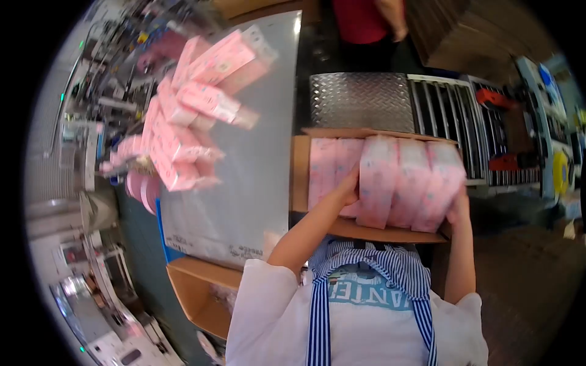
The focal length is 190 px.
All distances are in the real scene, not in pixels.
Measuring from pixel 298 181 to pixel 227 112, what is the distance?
337 millimetres

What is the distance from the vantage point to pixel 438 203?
401mm

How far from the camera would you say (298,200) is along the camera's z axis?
62.8 centimetres

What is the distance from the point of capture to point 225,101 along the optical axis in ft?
1.65

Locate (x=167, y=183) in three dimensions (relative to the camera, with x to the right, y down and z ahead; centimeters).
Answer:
(-51.9, -2.6, 54.0)

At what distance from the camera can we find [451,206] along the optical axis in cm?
38.0

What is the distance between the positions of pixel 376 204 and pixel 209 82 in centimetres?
72.9

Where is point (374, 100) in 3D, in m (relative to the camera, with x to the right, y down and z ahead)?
(0.299, -0.421, 0.776)

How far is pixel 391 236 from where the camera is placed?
1.590ft

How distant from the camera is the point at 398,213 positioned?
50.5 cm

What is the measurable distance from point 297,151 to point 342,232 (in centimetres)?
28.6

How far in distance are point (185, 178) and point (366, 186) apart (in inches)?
23.85

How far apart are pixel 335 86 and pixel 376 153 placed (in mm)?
583

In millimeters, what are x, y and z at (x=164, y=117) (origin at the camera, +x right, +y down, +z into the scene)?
(-570, -283, 524)

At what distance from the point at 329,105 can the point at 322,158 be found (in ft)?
1.25

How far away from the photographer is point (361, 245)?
1.477ft

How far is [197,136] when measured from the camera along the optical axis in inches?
26.13

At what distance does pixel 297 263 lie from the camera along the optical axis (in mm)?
363
